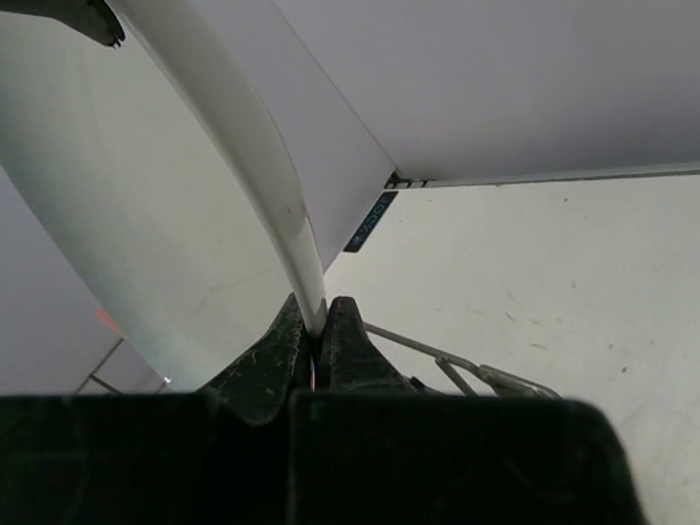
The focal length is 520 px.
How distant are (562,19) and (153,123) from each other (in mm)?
397

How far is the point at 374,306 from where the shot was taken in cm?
58.2

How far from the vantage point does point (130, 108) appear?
17.8 cm

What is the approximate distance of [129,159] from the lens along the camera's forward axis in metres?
0.19

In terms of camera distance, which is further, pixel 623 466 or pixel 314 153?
pixel 314 153

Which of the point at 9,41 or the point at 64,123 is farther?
the point at 64,123

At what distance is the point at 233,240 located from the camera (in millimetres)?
186

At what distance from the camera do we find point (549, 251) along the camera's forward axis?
1.571 feet

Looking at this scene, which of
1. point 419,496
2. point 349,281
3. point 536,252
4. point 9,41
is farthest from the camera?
point 349,281

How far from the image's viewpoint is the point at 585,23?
43.1cm

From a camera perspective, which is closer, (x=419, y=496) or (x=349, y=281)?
(x=419, y=496)

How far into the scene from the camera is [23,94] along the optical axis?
0.19 metres

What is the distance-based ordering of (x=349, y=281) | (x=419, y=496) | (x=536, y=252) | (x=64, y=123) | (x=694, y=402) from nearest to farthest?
(x=419, y=496), (x=64, y=123), (x=694, y=402), (x=536, y=252), (x=349, y=281)

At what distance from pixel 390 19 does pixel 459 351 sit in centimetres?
35.0

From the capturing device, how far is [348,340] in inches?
4.14

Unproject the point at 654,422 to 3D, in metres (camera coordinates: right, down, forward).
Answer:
(0.194, 0.102, 0.334)

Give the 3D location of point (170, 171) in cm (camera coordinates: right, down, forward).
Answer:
(-6.5, -3.3, 18.7)

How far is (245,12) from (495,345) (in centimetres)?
46.4

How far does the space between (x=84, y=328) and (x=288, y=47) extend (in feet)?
1.31

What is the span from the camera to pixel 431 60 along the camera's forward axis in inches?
21.93

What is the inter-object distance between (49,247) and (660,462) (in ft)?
1.73

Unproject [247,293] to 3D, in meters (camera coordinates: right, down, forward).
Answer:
(-0.038, 0.012, 0.194)

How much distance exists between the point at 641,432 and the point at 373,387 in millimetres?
324
